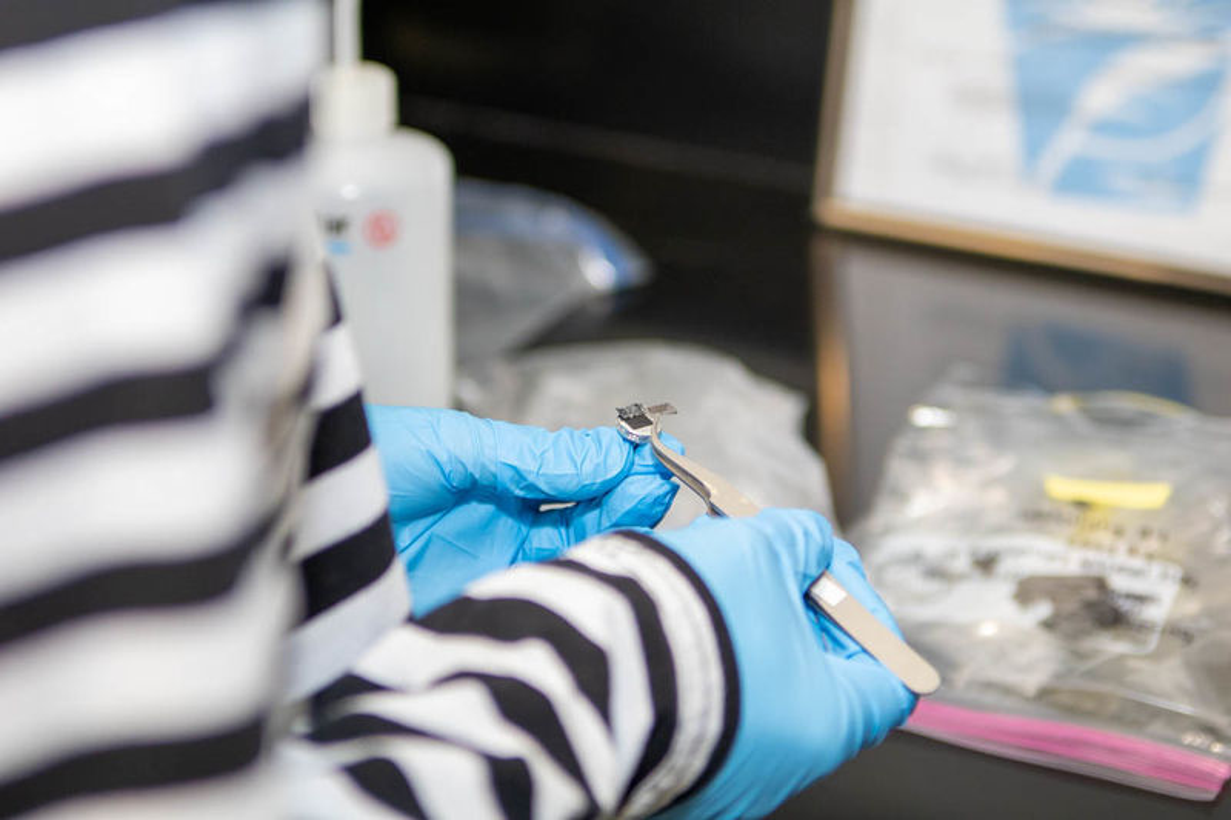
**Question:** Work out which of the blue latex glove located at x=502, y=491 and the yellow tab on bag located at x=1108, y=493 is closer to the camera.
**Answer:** the blue latex glove

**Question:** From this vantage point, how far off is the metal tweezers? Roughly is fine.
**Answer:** 56 centimetres

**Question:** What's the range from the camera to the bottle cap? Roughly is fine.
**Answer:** 75 centimetres

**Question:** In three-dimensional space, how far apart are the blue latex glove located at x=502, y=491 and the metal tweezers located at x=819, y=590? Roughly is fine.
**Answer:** 11 centimetres

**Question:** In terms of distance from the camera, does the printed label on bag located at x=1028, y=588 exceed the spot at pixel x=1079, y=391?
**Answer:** no

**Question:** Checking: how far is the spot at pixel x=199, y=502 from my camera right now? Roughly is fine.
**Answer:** 41 centimetres

